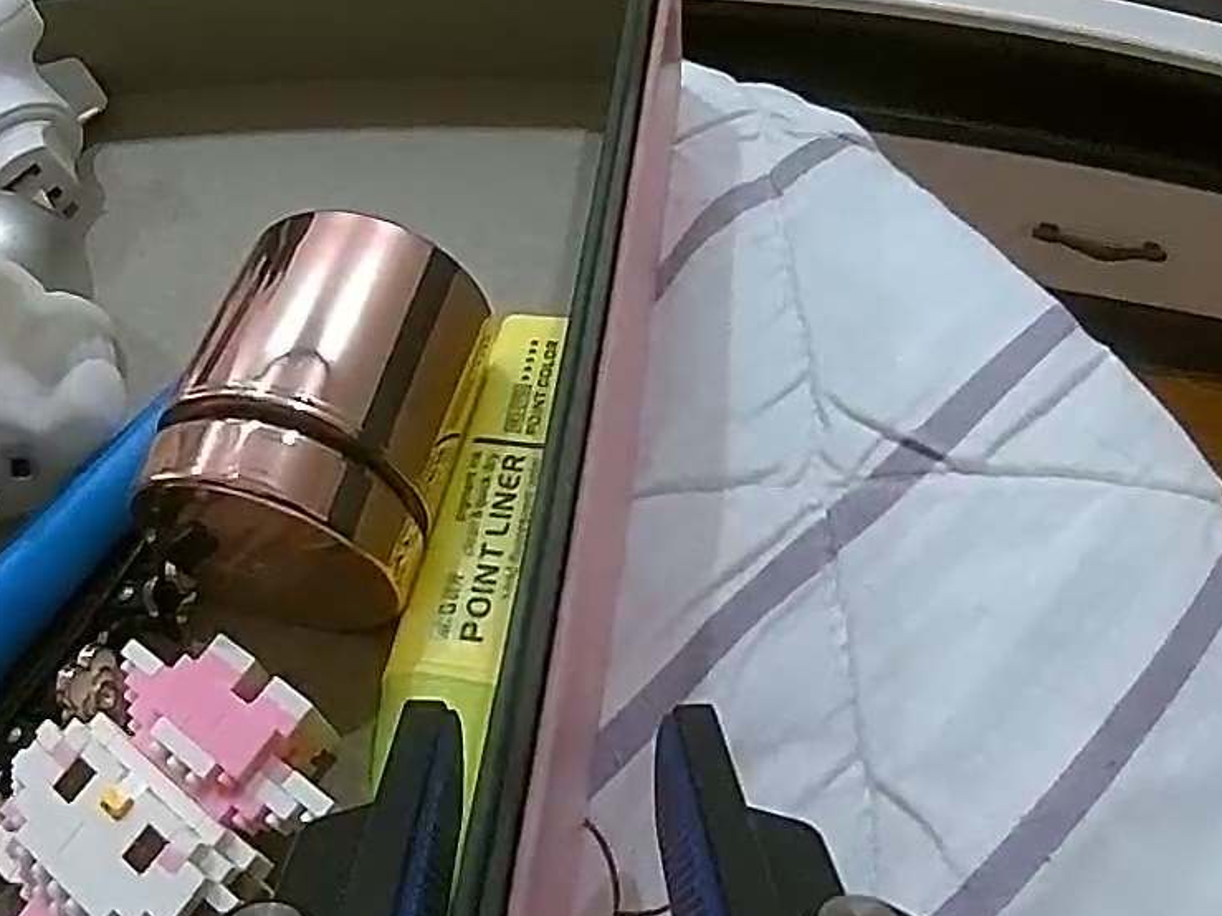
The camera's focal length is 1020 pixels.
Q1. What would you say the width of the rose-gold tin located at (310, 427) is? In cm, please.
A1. Around 4.2 cm

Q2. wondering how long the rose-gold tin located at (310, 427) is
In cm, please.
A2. Around 6.6 cm

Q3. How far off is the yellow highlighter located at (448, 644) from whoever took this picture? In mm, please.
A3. Around 146 mm

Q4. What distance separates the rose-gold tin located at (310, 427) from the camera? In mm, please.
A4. Around 139 mm

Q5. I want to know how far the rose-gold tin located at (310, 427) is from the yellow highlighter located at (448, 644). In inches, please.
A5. Around 1.4 in

